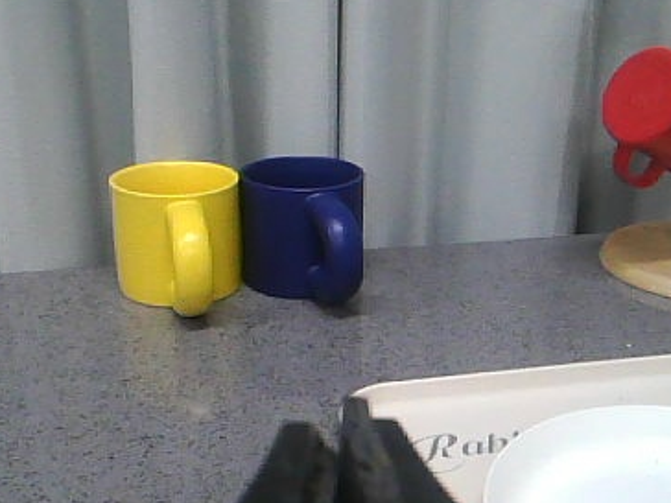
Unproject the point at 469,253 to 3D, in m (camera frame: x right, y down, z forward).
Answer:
(0.106, 0.002, 0.714)

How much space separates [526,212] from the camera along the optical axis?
0.736 meters

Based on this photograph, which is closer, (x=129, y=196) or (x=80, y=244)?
(x=129, y=196)

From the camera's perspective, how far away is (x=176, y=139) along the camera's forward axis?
0.667 meters

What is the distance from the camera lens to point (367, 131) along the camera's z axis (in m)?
0.685

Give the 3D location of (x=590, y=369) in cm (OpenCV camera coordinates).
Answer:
(14.5, 6.7, 51.3)

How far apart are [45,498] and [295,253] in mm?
252

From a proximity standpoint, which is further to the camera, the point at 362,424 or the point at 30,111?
the point at 30,111

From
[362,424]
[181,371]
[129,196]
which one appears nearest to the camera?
[362,424]

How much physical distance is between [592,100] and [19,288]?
459 mm

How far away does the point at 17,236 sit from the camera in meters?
0.671

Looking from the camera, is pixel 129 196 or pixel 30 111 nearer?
pixel 129 196

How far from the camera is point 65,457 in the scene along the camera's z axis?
0.448 meters

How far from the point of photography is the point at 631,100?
59.4cm

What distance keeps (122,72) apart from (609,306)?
0.385 meters

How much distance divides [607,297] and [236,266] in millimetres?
260

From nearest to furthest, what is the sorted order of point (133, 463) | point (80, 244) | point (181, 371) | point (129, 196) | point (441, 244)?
point (133, 463) < point (181, 371) < point (129, 196) < point (80, 244) < point (441, 244)

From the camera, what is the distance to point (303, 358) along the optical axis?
1.797 ft

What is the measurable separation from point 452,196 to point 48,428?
38.2 centimetres

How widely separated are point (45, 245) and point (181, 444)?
11.00 inches

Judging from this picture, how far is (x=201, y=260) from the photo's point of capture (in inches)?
22.27

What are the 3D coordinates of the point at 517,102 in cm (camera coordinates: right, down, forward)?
(14.0, -11.5, 70.0)

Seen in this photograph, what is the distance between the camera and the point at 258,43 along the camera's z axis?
26.46 inches
